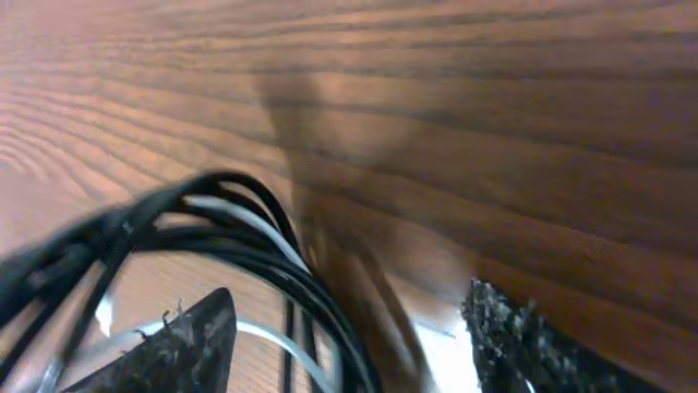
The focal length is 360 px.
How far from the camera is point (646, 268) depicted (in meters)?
0.077

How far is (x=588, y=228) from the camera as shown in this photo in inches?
3.23

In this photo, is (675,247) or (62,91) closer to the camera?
(675,247)

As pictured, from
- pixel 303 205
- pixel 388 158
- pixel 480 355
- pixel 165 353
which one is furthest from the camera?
pixel 303 205

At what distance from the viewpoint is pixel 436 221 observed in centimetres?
10.3

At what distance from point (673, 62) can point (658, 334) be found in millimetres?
58

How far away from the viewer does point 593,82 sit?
8.0 cm

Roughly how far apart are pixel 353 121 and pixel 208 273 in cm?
10.4

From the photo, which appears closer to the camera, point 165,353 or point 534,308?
point 165,353

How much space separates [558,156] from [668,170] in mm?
20

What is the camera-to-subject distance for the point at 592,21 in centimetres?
8.0

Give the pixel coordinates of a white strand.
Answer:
(260, 223)

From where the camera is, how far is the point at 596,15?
3.12 inches

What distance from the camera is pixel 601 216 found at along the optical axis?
81mm

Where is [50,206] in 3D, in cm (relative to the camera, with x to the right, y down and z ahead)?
(-24.1, 1.0, 28.6)

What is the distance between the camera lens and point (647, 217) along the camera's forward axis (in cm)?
7.6

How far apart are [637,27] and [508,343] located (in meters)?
0.073

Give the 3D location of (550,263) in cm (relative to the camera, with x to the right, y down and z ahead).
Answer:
(5.1, 1.7, 8.7)
